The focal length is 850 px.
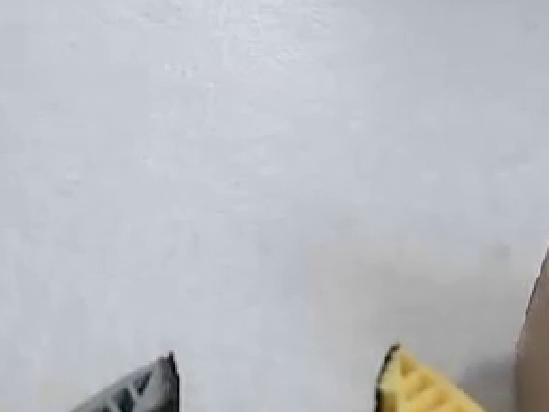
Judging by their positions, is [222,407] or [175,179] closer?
[222,407]

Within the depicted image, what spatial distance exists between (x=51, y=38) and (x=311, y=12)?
0.408 ft

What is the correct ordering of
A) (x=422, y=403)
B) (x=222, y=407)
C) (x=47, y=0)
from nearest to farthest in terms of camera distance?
(x=422, y=403) → (x=222, y=407) → (x=47, y=0)

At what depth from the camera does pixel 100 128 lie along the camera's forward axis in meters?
0.351

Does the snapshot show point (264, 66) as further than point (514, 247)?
Yes

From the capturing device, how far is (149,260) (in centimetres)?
30.1

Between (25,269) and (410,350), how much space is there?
0.136 m

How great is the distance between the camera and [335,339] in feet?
0.911

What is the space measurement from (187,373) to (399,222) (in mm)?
99

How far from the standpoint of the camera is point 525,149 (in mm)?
344

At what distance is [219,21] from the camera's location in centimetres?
40.6

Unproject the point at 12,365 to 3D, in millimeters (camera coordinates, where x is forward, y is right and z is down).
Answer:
(269, -84, 51)

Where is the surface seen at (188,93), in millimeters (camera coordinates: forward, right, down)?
(368, -37, -49)

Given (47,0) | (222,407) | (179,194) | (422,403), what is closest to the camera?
(422,403)

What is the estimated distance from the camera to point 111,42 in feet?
1.297

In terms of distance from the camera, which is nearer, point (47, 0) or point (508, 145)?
point (508, 145)

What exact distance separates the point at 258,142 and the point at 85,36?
0.365 feet

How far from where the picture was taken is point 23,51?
1.277ft

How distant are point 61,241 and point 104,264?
2.1 centimetres

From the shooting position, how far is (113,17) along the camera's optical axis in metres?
0.409

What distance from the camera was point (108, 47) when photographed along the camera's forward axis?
392 mm

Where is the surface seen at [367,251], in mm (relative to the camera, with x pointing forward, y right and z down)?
(305, 33, 16)

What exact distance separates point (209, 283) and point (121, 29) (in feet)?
0.537
